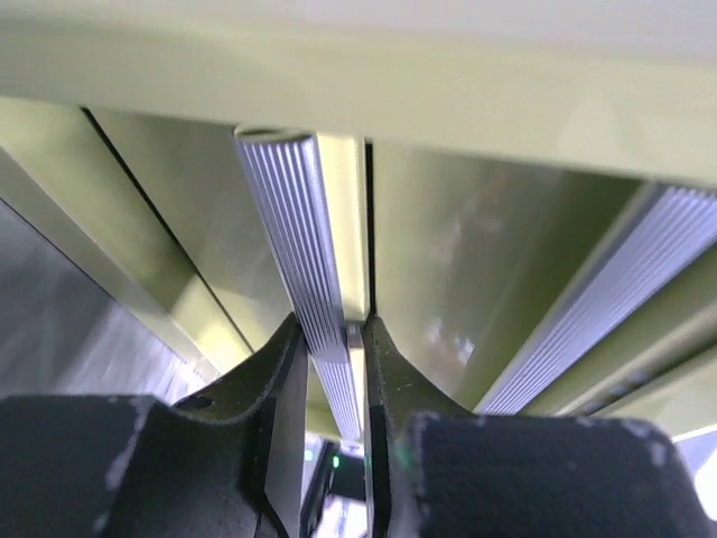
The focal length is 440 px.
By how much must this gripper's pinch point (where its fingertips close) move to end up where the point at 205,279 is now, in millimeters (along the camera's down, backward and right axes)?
(-15, -23, -54)

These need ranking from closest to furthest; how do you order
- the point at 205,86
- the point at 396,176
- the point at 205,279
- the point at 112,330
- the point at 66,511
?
the point at 66,511
the point at 205,86
the point at 396,176
the point at 112,330
the point at 205,279

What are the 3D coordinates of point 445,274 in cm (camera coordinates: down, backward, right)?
(0.1, -13.1, 2.6)

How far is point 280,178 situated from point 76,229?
2.68 inches

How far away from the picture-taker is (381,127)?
0.224ft

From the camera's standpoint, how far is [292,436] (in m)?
0.10

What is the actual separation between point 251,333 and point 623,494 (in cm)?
18.9

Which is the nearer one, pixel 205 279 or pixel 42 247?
pixel 42 247

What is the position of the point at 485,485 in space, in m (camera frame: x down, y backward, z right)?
(0.015, -0.030, 0.009)

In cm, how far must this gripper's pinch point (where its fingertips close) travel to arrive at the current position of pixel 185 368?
8.4

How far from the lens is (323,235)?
10.6 cm

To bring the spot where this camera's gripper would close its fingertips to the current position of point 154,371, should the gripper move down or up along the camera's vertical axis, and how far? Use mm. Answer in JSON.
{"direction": "down", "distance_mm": 21}

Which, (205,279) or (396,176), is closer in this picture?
(396,176)

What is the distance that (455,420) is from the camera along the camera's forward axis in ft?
0.11

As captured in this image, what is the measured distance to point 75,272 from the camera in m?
0.12

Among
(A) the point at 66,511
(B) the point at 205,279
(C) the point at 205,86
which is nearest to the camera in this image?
(A) the point at 66,511

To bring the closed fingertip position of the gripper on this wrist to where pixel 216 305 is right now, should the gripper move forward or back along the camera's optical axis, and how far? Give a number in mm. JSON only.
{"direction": "forward", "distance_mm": 41}

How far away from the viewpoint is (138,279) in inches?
5.65

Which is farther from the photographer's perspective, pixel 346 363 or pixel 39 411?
pixel 346 363

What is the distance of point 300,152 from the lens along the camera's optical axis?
8.5 centimetres

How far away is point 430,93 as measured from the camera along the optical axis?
0.06 metres

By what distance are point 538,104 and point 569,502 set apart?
0.05m

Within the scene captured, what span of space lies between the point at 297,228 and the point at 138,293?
0.242ft

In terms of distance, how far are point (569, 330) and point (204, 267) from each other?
0.12m

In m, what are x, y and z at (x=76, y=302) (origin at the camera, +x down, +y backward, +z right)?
(0.009, -0.123, -0.080)

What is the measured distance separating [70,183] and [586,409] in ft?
0.54

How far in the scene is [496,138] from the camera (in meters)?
0.07
